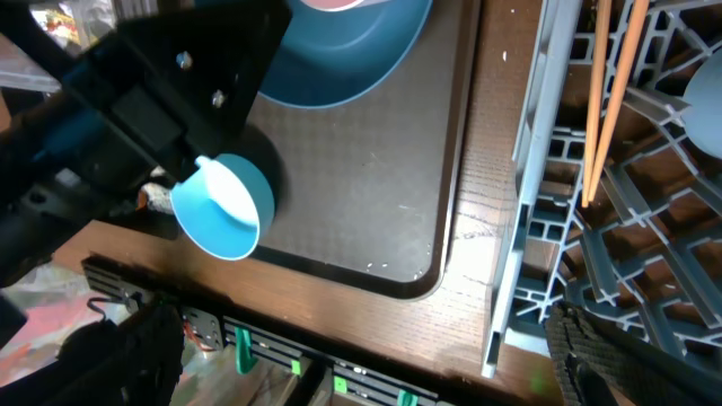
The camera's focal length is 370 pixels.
<question>Horizontal alignment with the wooden chopstick seen at (625, 67) requires moving which way, left or right?</question>
<answer>Right.</answer>
<question>Whether the cup seen at (221, 201) is to the gripper's right.</question>
<answer>No.</answer>
<question>For alignment with the black tray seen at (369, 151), what lateral step should the arm take? I need it in metres.</question>
<answer>About 0.009 m to the right.</answer>
